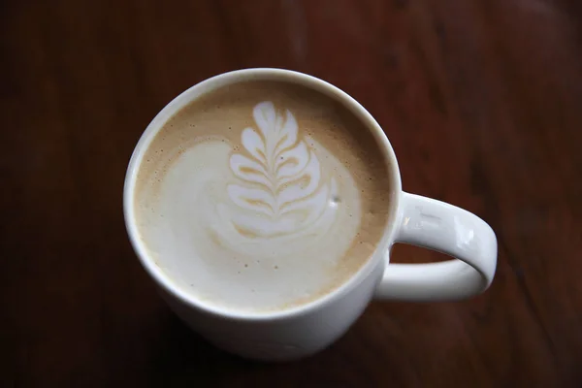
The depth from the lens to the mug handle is 27.5 centimetres.
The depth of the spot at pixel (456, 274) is 30.1 centimetres.
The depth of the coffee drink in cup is 29.4 centimetres.
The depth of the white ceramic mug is 27.7 centimetres.
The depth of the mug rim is 30.6 centimetres.
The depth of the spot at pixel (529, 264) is 33.9 centimetres.
